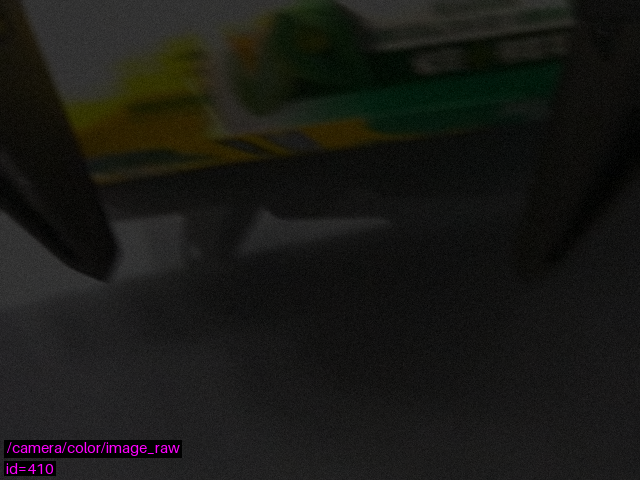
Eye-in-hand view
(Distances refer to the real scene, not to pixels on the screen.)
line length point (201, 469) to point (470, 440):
3.2 in.
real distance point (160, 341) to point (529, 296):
4.4 in.
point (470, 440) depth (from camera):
5.9 in.
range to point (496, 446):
5.9 in.
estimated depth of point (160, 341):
6.3 in.
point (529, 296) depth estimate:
5.9 in.
